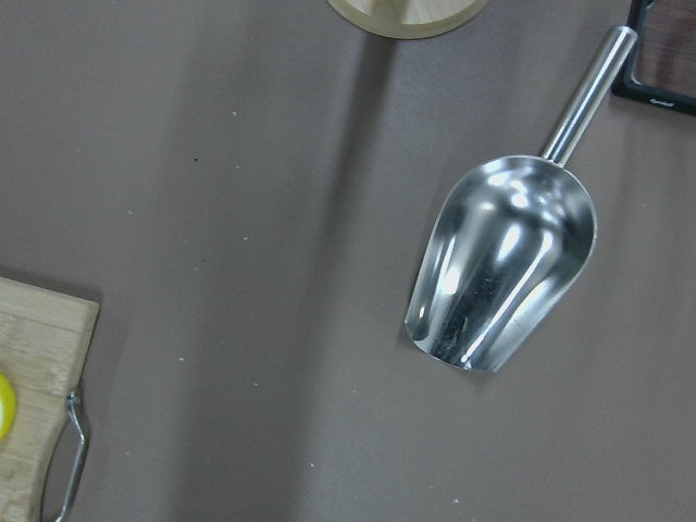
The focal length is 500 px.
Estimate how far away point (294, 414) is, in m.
0.353
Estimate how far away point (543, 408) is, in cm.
35.3
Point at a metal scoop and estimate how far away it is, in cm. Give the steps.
Position in the image: (513, 236)
Endpoints: (492, 161), (593, 245)
Size in the image = sqrt((593 - 492)^2 + (245 - 161)^2) = 131 px
Real size: about 8.3 cm
Distance = focal length * real size / size in the image = 500 * 8.3 / 131 = 31.7 cm
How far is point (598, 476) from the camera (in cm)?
35.0
